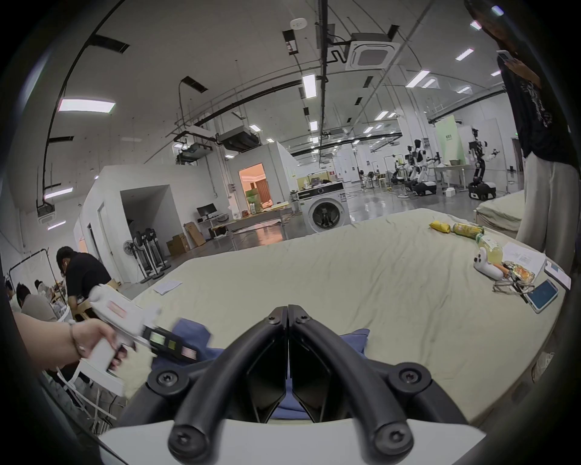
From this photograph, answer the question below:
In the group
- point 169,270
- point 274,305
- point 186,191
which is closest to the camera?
point 274,305

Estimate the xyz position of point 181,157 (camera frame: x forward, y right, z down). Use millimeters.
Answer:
(5255, -4136, -2834)

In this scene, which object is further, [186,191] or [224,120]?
[224,120]

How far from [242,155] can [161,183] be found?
11.994ft

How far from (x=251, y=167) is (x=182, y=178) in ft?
9.670

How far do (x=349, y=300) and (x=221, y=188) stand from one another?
7088 mm

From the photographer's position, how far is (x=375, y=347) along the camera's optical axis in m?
0.269

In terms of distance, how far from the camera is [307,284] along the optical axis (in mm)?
583

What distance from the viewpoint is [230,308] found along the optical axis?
0.547m

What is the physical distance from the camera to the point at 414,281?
0.405 meters

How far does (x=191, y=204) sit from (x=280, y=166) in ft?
12.418

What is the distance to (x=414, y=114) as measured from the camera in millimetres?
4543

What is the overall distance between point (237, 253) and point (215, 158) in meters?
6.575

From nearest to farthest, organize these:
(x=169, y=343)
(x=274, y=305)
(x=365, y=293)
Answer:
(x=169, y=343)
(x=365, y=293)
(x=274, y=305)

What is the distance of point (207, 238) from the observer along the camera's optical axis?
19.684ft

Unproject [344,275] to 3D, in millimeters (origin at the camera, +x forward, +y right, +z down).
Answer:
(564, 186, 149)

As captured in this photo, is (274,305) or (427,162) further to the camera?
(427,162)

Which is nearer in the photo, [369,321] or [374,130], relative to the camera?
[369,321]

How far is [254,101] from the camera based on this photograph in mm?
6070

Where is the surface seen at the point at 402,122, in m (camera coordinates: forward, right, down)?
(5.026, 4.498, -4.464)

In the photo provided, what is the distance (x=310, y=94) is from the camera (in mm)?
3721

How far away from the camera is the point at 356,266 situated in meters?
0.596

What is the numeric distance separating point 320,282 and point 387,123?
9563 millimetres
